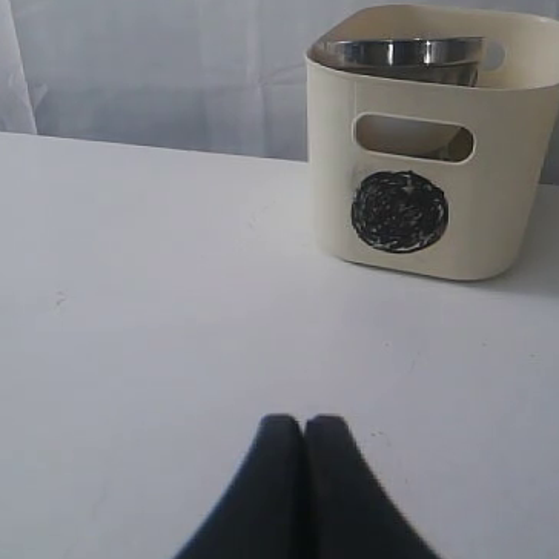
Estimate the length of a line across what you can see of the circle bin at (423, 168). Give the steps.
Real size ~ 15.4 cm
Edge pixels: (308, 130), (545, 151)
Size in pixels = sqrt((545 - 308)**2 + (151 - 130)**2) = 238 px
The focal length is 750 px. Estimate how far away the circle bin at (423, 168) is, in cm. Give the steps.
Distance = focal length * real size / size in pixels = 750 * 15.4 / 238 = 48.5 cm
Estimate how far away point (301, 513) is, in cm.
9.2
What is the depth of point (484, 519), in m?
0.34
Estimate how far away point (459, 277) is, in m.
0.53
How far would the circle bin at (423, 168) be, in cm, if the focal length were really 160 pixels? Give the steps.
Distance = focal length * real size / size in pixels = 160 * 15.4 / 238 = 10.4 cm
